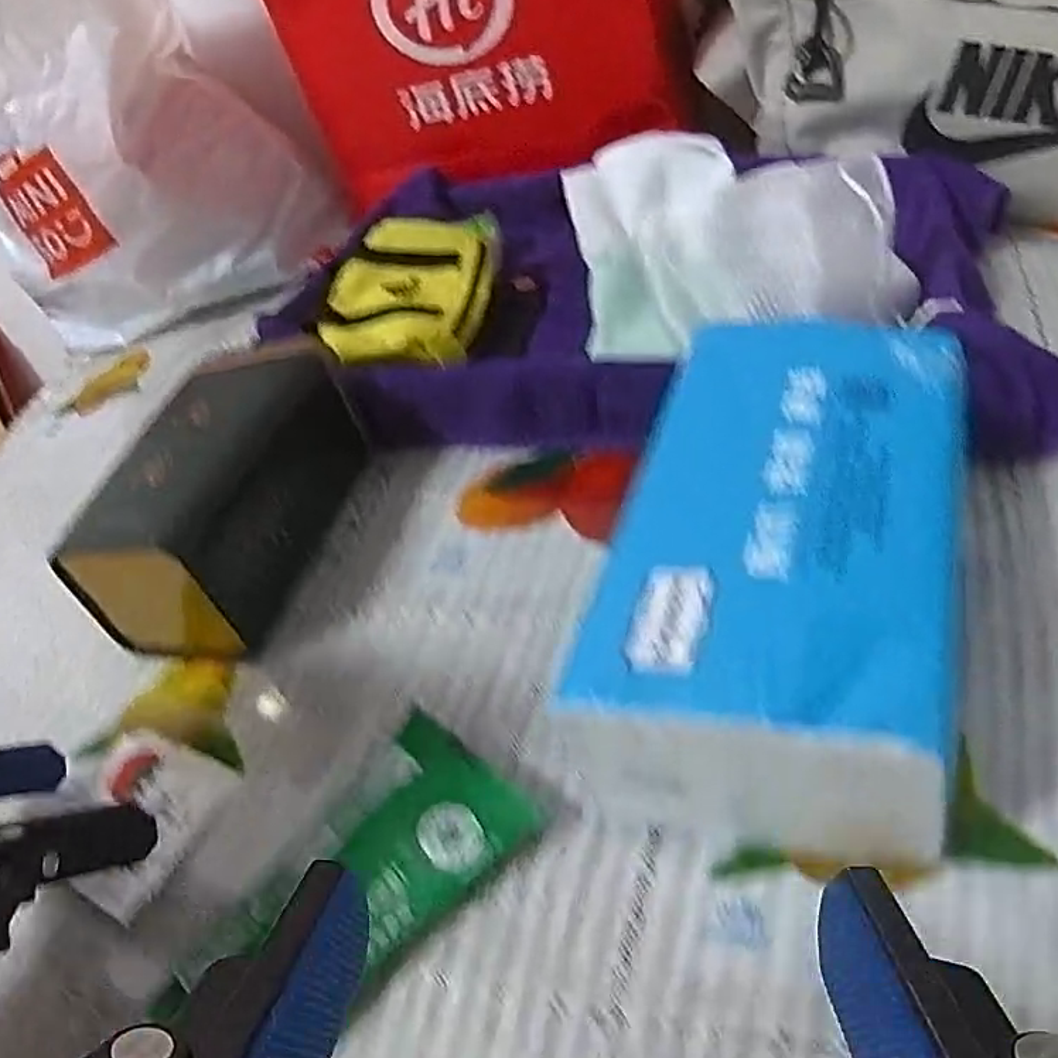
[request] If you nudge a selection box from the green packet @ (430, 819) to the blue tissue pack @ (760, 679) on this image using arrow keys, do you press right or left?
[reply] right
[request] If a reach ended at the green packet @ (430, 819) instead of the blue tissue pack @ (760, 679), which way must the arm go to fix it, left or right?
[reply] right
